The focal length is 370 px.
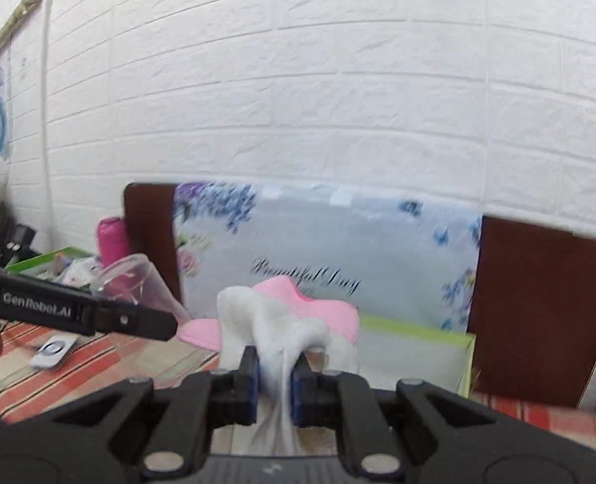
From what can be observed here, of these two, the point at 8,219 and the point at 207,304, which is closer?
the point at 207,304

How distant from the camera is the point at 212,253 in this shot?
23.66 inches

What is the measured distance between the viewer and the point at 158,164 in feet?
2.12

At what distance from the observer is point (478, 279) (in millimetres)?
425

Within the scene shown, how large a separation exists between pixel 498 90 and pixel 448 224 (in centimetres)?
18.4

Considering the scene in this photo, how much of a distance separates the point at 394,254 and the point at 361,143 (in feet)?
0.50

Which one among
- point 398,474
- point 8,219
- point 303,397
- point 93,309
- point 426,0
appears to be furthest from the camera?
point 8,219

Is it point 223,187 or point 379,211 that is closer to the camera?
point 379,211

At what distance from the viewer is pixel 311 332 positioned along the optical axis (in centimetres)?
12.1

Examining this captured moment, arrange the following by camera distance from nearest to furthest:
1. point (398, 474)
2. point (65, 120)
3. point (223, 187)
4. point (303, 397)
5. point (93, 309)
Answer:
1. point (398, 474)
2. point (303, 397)
3. point (93, 309)
4. point (223, 187)
5. point (65, 120)

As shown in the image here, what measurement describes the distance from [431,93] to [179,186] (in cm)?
43.0

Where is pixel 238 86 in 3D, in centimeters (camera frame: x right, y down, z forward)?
(-8.8, -24.4, 53.5)

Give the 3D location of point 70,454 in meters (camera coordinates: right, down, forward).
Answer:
(-0.039, 0.037, 0.047)

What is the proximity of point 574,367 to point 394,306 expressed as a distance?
0.924 feet

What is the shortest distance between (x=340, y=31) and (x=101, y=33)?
0.56 metres

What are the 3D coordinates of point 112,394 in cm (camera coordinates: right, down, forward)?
(-4.3, 3.6, 7.4)

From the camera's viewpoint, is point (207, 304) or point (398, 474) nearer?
point (398, 474)

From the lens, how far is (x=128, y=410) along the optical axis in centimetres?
6.8

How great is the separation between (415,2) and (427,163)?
0.22 m

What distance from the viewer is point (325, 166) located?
0.51 m

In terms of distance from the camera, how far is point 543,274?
1.263ft

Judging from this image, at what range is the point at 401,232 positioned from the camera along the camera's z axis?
1.504ft

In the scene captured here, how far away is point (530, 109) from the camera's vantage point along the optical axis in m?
0.37
